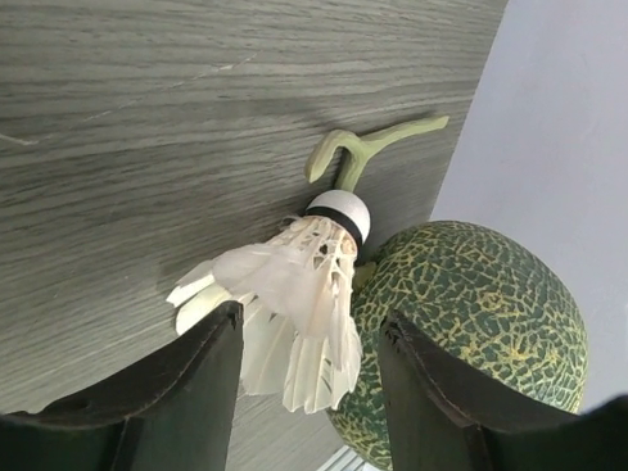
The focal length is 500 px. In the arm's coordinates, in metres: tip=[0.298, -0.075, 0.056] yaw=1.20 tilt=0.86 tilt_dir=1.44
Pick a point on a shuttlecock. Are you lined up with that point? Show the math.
Shuttlecock: at (292, 281)
Where the gripper would land if lowered straight down: (293, 306)
Offset right in the picture ~ 0.006 m
Offset up in the picture ~ 0.001 m
Picture right, in the arm's axes = (cos(yaw), sin(yaw)) = (cos(1.20), sin(1.20)) = (0.362, 0.932)
Picture up, in the arm's axes = (-sin(yaw), cos(yaw)) = (-0.932, 0.362)
Move = offset right * picture right + offset up * picture up = 0.006 * (0.362, 0.932) + 0.001 * (-0.932, 0.362) = (0.001, 0.006) m
Goal = tip + move = (0.298, -0.075) + (0.001, 0.006) = (0.299, -0.069) m
Length of the move = sqrt(0.001**2 + 0.006**2) = 0.006 m
Lined up (within 0.02 m)? 0.006 < 0.02, so yes
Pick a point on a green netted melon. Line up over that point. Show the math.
Green netted melon: at (471, 288)
Where the gripper would land if lowered straight down: (293, 306)
Offset right in the picture ~ 0.068 m
Offset up in the picture ~ -0.023 m (as if seen from straight overhead; perspective puts the point's pixel above the landing spot)
Picture right, in the arm's axes = (cos(yaw), sin(yaw)) = (cos(1.20), sin(1.20)) = (0.362, 0.932)
Picture up, in the arm's axes = (-sin(yaw), cos(yaw)) = (-0.932, 0.362)
Move = offset right * picture right + offset up * picture up = 0.068 * (0.362, 0.932) + (-0.023) * (-0.932, 0.362) = (0.046, 0.055) m
Goal = tip + move = (0.298, -0.075) + (0.046, 0.055) = (0.344, -0.020) m
Length of the move = sqrt(0.046**2 + 0.055**2) = 0.072 m
Lined up to begin with (within 0.02 m)? 0.072 >= 0.02, so no
